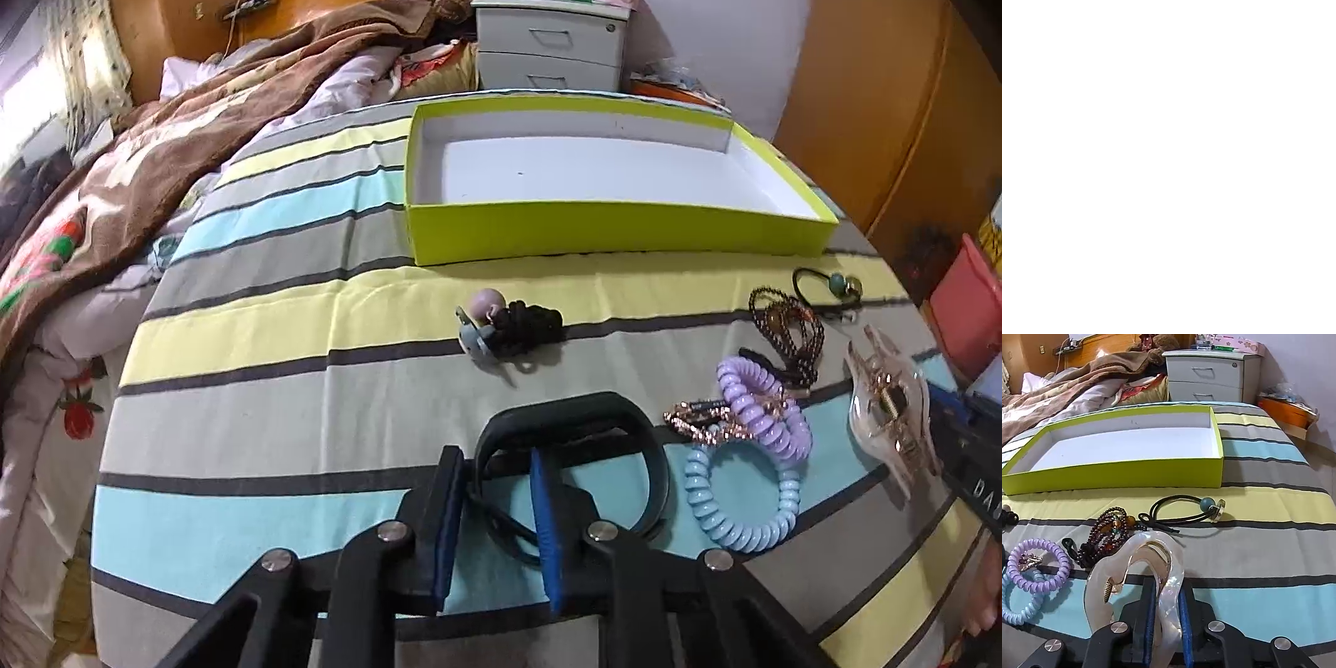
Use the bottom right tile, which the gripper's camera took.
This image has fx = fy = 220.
For the green box at (x=1111, y=472) and the striped cloth at (x=1254, y=541), whose distance to the camera is larger? Use a full sentence.
Out of the green box at (x=1111, y=472) and the striped cloth at (x=1254, y=541), the one further from the camera is the green box.
what is distance between point (x=1112, y=568) and the striped cloth at (x=1254, y=541)
Use a full sentence.
Taking depth into account, point (x=1112, y=568) and the striped cloth at (x=1254, y=541) are 10.6 centimeters apart.
Does point (x=1332, y=468) sit beyond the 50 centimeters mark from the camera?
yes
How far into the scene is point (x=1030, y=535), counting from the camera? Use a full sentence.
The distance between the camera and point (x=1030, y=535) comes out to 17.9 centimeters.
Along the viewing direction, how far away is point (x=1196, y=440)? Tell me briefly.
The image puts point (x=1196, y=440) at a depth of 27.4 centimeters.
For point (x=1233, y=586) and point (x=1076, y=375), which is farther from the camera? Use a full sentence.
As for point (x=1233, y=586) and point (x=1076, y=375), the farther away is point (x=1076, y=375).
